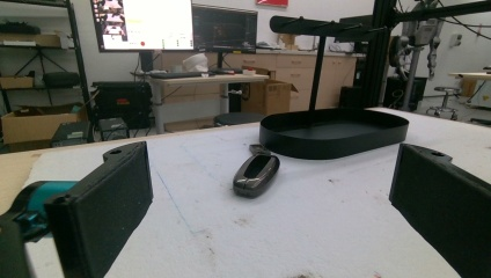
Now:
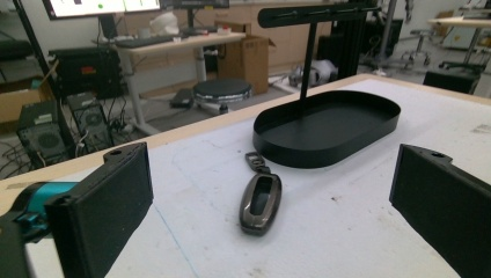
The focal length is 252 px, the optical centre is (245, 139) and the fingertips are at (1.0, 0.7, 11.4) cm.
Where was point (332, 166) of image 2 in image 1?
[334, 160]
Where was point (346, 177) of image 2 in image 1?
[347, 168]
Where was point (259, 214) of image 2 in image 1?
[253, 177]
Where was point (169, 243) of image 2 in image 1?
[163, 195]
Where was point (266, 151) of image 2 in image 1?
[271, 144]
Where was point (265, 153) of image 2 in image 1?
[269, 146]
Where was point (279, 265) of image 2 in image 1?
[265, 219]
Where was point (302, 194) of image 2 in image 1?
[300, 175]
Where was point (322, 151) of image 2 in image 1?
[323, 141]
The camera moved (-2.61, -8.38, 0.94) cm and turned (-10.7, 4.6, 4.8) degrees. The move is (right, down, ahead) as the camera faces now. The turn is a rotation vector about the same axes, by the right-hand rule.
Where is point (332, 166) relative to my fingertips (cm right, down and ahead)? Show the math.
Same point in image 1: (334, 160)
Lens distortion: small
With the camera's turn undone = (334, 160) rotated by (10.7, -4.6, -4.8) degrees = (312, 106)
Parallax in y = 106 - 166 = -60 px
Pixels from centre = 106 - 139 = -33 px
Depth = (focal length * move down - pixels from centre * move ahead) / parallax = (252 * (-8.38) - (-33) * 0.94) / (-60) = (-2111.76 - (-31.02)) / (-60) = -2080.74 / (-60) = 34.7 cm
Right of the camera = (x - centre x) * depth / focal length = (332 - 245) * 34.7 / 252 = 12.0 cm
Down from the camera = (y - centre y) * depth / focal length = (166 - 139) * 34.7 / 252 = 3.7 cm
Offset = (right, down, depth) - fingertips = (12.0, 3.7, 34.7) - (1.0, 0.7, 11.4) = (11.0, 3.0, 23.3) cm
Is that point where the fingertips would close? no
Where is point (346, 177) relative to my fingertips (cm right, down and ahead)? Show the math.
Same point in image 1: (347, 168)
Lens distortion: small
With the camera's turn undone = (347, 168) rotated by (10.7, -4.6, -4.8) degrees = (324, 113)
Parallax in y = 113 - 177 = -64 px
Pixels from centre = 113 - 139 = -26 px
Depth = (focal length * move down - pixels from centre * move ahead) / parallax = (252 * (-8.38) - (-26) * 0.94) / (-64) = (-2111.76 - (-24.44)) / (-64) = -2087.32 / (-64) = 32.6 cm
Right of the camera ≈ 13.2 cm
Down from the camera ≈ 5.1 cm
Offset = (right, down, depth) - fingertips = (13.2, 5.1, 32.6) - (1.0, 0.7, 11.4) = (12.2, 4.4, 21.2) cm
Is that point where the fingertips would close? no
